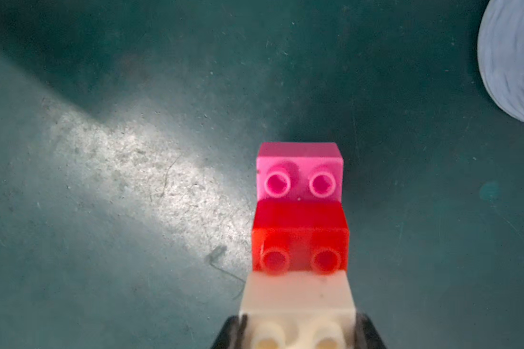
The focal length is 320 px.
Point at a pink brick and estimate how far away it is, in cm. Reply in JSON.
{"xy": [299, 169], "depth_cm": 11.2}
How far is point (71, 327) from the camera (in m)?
0.252
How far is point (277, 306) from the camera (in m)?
0.082
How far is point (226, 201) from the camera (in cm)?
22.8
